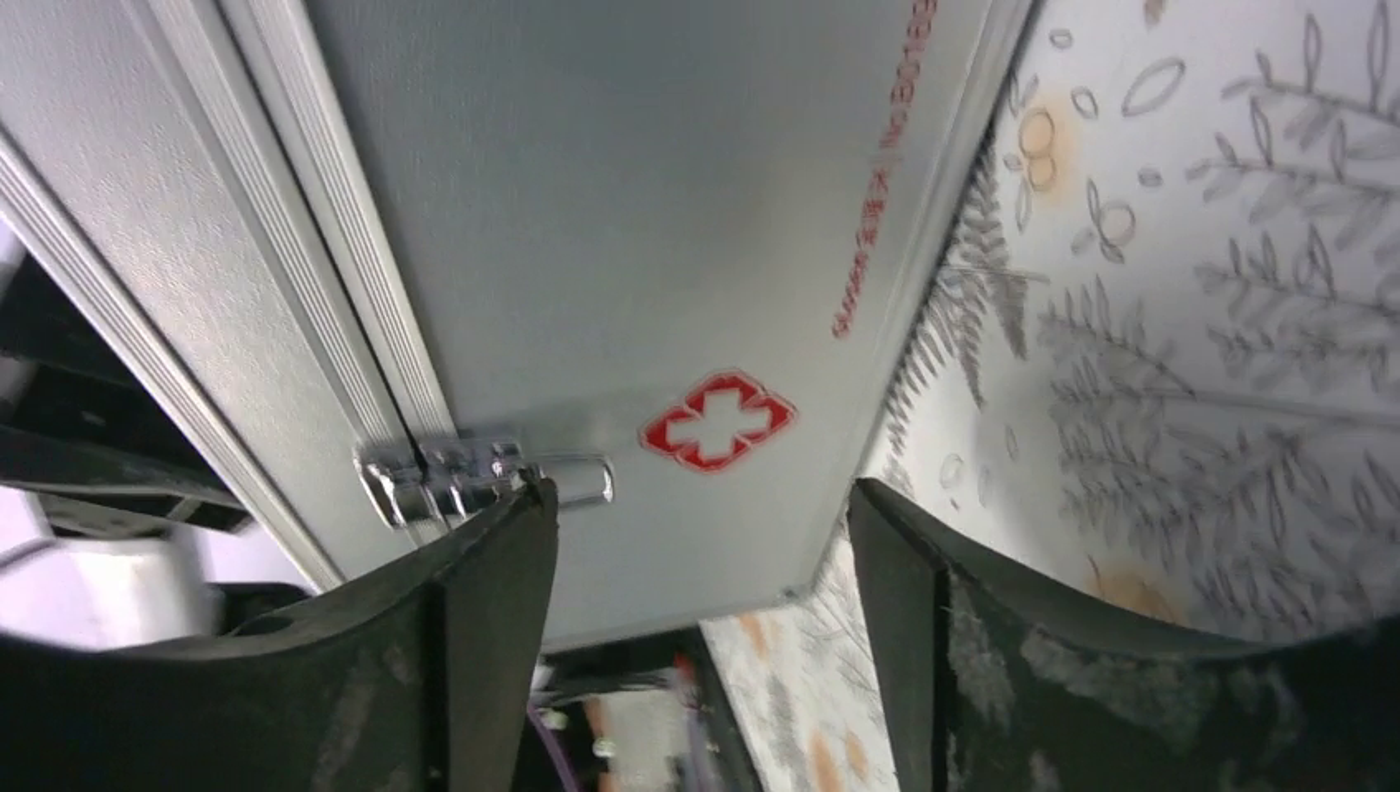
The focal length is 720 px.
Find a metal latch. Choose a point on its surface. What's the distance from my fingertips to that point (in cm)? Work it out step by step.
Where the fingertips would meet: at (703, 492), depth ≈ 14.9 cm
Metal latch: at (435, 482), depth ≈ 15.8 cm
Forward = object depth - fingertip depth = 15.8 - 14.9 = 0.9 cm
Right of the fingertips ≈ -6.0 cm
Down from the fingertips ≈ -0.1 cm
Total distance = sqrt(forward^2 + right^2 + down^2) = sqrt(0.9^2 + (-6.0)^2 + (-0.1)^2) = 6.1 cm
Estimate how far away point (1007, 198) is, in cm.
13.4
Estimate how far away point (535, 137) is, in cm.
11.5
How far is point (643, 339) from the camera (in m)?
0.154
